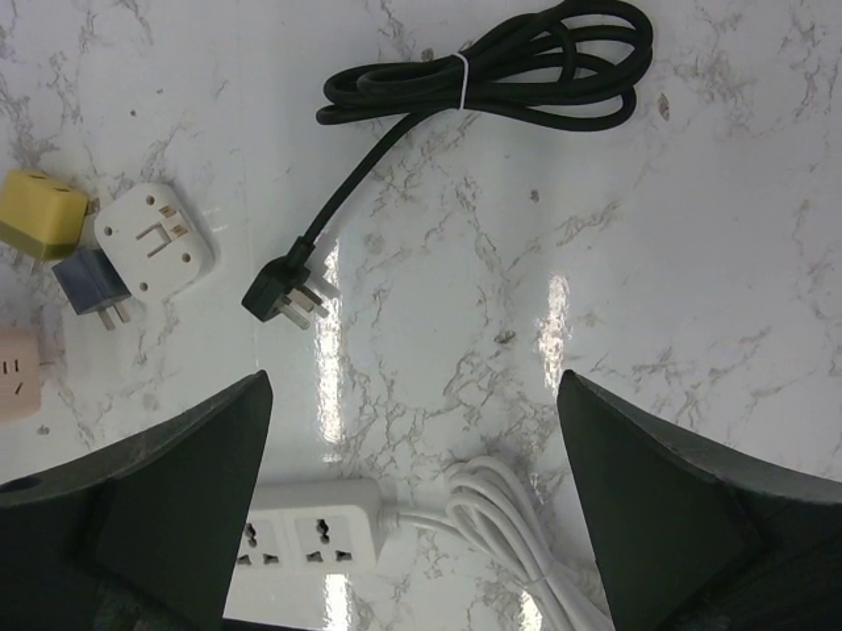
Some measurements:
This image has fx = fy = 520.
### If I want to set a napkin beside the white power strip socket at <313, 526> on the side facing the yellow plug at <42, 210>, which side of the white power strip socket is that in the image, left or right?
left

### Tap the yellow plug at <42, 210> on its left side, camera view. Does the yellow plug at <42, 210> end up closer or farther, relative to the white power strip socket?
closer

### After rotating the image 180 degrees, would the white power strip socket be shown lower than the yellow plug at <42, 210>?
no

